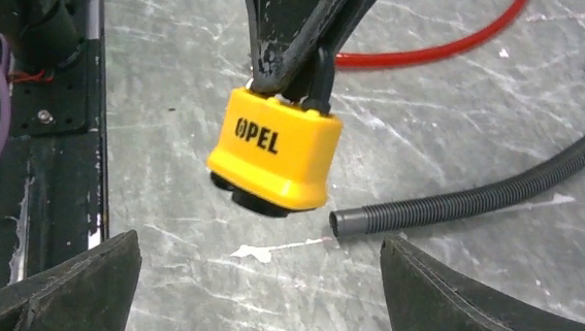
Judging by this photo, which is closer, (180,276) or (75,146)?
(180,276)

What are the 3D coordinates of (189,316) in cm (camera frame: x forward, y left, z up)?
(35.3, 8.4, -12.2)

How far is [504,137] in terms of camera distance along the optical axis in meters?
0.462

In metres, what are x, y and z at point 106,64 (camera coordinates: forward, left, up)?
(0.465, 0.195, 0.106)

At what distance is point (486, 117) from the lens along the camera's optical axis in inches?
18.59

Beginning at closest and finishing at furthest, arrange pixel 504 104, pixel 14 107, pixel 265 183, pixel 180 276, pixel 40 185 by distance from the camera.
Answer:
pixel 265 183, pixel 180 276, pixel 40 185, pixel 14 107, pixel 504 104

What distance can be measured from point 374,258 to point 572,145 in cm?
22.8

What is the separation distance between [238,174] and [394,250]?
6.6cm

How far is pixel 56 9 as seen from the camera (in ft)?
1.311

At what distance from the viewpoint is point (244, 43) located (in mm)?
492

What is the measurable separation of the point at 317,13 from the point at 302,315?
27.1cm

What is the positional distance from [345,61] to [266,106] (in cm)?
33.5

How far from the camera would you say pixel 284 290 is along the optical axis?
0.370 meters

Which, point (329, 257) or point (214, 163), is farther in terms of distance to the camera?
point (329, 257)

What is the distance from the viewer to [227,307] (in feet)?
1.179

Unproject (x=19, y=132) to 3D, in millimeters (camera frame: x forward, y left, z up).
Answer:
(409, 256, 31)

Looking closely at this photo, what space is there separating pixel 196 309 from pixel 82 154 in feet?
0.601

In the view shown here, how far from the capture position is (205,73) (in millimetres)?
468

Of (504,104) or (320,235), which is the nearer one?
(320,235)

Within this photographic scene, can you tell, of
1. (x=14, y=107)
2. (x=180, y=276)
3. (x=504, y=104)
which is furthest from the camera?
(x=504, y=104)

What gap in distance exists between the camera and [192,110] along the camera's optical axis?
0.446m

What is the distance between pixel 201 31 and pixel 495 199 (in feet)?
1.131

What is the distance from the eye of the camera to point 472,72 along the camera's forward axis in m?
0.498
